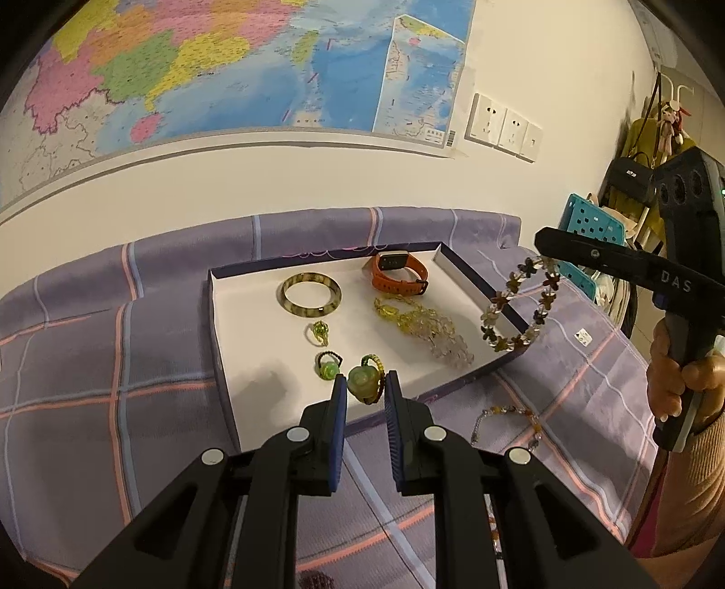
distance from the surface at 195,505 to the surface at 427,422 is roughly 75 millimeters
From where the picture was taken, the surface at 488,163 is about 434 millimeters away.
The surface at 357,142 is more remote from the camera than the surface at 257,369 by 102 millimeters.
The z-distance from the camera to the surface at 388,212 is 394 millimeters.
